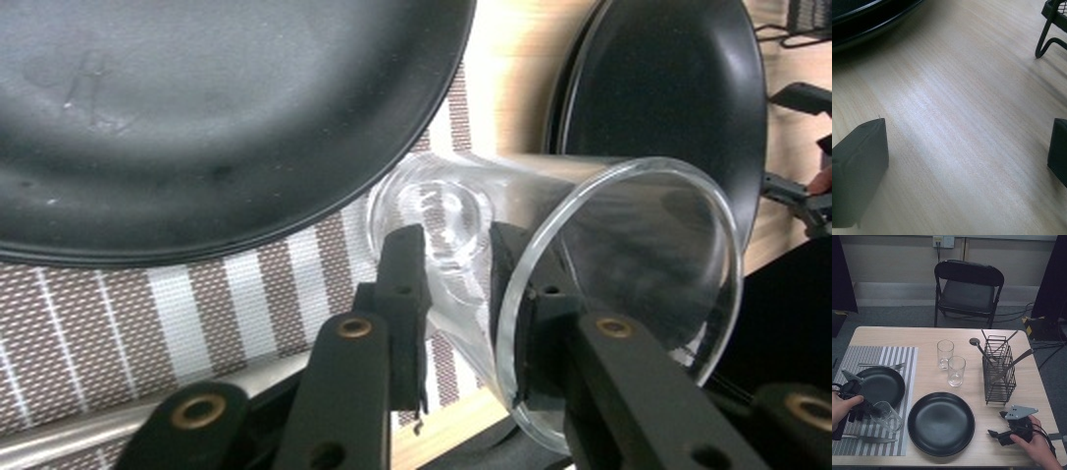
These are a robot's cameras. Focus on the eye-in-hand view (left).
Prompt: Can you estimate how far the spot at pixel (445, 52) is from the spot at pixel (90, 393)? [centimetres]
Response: 16.2 centimetres

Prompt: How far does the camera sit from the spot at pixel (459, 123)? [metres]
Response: 0.193 metres

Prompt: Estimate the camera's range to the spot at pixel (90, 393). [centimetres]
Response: 13.2 centimetres

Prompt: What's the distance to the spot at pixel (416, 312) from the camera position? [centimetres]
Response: 7.9 centimetres

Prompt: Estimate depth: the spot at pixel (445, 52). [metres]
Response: 0.153 metres

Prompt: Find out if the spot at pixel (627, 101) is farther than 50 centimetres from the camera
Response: No

